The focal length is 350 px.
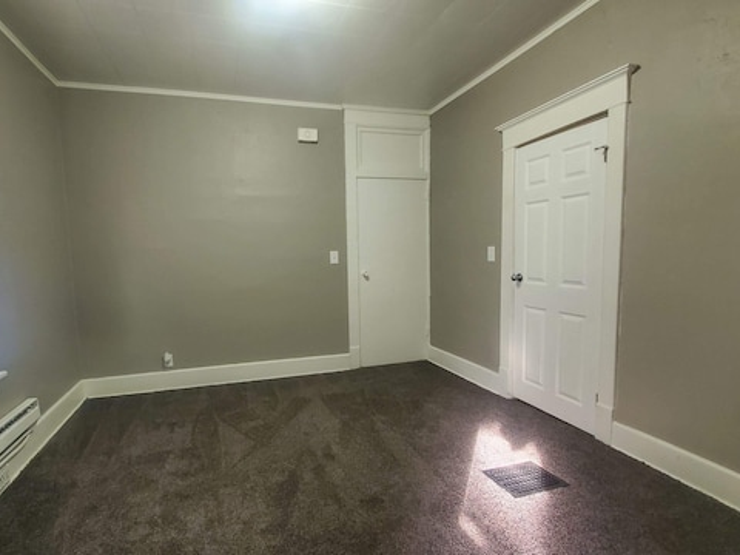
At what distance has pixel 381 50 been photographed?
99.7 inches

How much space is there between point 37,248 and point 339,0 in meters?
2.51

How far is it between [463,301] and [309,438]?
1924mm

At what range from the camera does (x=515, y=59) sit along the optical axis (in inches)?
108

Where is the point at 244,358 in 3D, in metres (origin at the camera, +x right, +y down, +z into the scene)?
(-1.24, 0.78, 3.20)

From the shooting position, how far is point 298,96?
3.13 metres

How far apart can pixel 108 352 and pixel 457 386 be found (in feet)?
10.2

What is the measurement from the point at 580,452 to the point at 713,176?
157 cm

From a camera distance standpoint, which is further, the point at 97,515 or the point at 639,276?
the point at 639,276

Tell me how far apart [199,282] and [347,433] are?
73.7 inches

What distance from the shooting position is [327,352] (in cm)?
352

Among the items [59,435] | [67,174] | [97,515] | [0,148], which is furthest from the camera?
[67,174]

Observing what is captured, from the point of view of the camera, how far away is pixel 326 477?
1.86 metres

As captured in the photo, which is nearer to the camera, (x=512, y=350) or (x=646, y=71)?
(x=646, y=71)

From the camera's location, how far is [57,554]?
1.26 m

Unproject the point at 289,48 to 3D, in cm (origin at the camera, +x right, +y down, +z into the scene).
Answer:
(-59, -161, 238)

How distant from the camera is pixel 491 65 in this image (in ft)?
9.54

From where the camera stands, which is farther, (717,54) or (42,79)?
(42,79)

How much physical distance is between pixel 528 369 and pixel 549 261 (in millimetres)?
843

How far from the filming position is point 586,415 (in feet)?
8.02

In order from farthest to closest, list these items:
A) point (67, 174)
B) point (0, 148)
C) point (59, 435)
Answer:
point (67, 174) > point (59, 435) > point (0, 148)

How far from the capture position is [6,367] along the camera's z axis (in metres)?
1.68

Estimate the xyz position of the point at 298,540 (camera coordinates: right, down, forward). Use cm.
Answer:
(-31, 111, 143)
